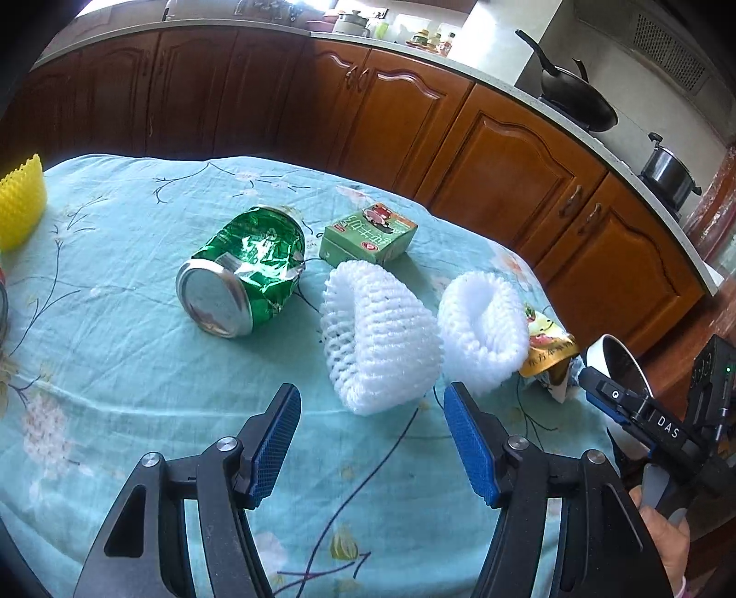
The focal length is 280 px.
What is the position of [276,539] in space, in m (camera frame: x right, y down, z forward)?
(-0.047, 0.109, 0.100)

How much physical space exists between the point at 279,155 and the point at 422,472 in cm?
151.9

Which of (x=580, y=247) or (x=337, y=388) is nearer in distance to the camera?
(x=337, y=388)

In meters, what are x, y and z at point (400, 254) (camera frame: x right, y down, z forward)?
(0.027, -0.059, 0.273)

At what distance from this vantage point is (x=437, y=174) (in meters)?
0.79

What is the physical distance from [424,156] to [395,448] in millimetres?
871

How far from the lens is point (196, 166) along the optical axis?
261mm

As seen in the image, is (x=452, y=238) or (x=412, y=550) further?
(x=452, y=238)

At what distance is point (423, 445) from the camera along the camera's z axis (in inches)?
6.30

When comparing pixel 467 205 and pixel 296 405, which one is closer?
pixel 296 405

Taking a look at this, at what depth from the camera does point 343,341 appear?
156mm

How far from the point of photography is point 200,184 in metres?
0.24

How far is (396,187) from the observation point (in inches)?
35.74

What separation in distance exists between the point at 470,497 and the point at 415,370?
99 mm

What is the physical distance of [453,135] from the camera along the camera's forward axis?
69.1 centimetres

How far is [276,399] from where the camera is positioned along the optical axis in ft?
0.33

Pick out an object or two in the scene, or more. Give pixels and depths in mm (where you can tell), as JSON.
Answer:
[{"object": "crushed green can", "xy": [243, 271]}, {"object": "yellow foam net", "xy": [21, 202]}, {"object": "small green carton", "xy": [368, 234], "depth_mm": 223}, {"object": "worktop", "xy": [114, 367]}]
